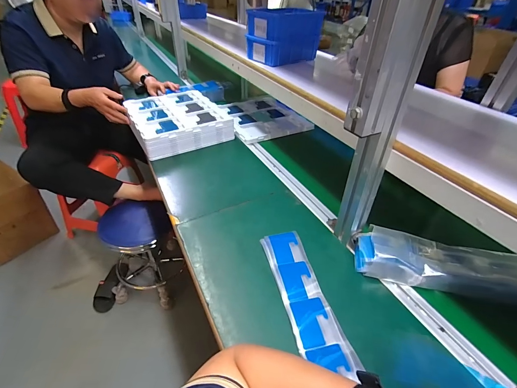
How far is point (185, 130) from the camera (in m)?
0.886
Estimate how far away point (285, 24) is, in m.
0.715
